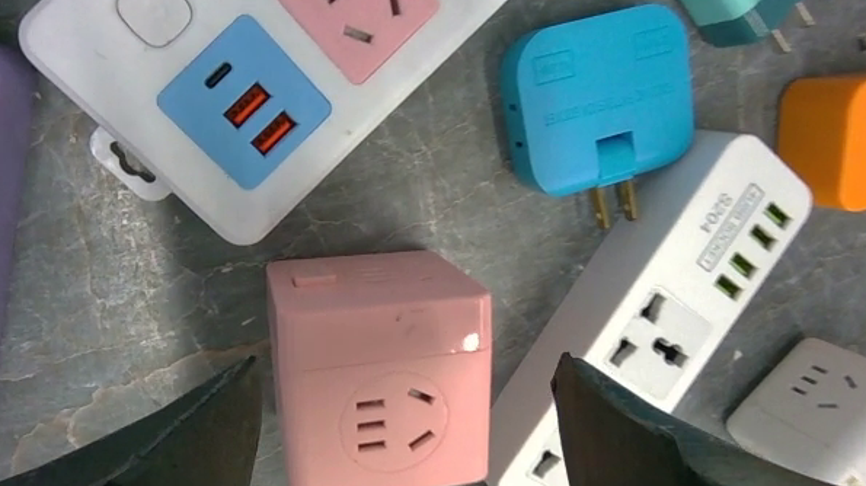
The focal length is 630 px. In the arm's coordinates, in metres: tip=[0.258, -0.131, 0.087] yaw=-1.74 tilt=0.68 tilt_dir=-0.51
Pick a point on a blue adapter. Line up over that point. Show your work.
Blue adapter: pixel (598, 99)
Going straight down, the gripper lands at: (392, 349)
Gap right in the picture ~ 0.081 m
Gap up in the picture ~ 0.067 m
Picture right, in the arm's axes = (cos(yaw), sin(yaw)) = (cos(-1.74), sin(-1.74)) = (-0.168, -0.986)
Picture up, in the arm's axes = (-sin(yaw), cos(yaw)) = (0.986, -0.168)
Move = gap right * picture right + gap up * picture up = 0.081 * (-0.168, -0.986) + 0.067 * (0.986, -0.168) = (0.052, -0.091) m
New position = tip + move = (0.258, -0.131) + (0.052, -0.091) = (0.310, -0.222) m
Distance to move = sqrt(0.052**2 + (-0.091)**2) = 0.105 m
Already lined up (within 0.02 m)? 0.105 >= 0.02, so no
